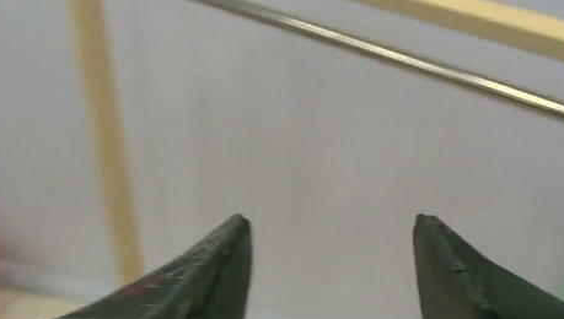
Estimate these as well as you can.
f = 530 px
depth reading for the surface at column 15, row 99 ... 696 millimeters
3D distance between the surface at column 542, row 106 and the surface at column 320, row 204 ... 441 millimeters
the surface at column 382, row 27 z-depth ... 545 millimeters
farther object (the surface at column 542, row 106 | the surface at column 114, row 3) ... the surface at column 114, row 3
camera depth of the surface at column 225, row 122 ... 644 millimeters
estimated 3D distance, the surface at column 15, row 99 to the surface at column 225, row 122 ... 267 millimeters
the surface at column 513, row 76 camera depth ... 538 millimeters
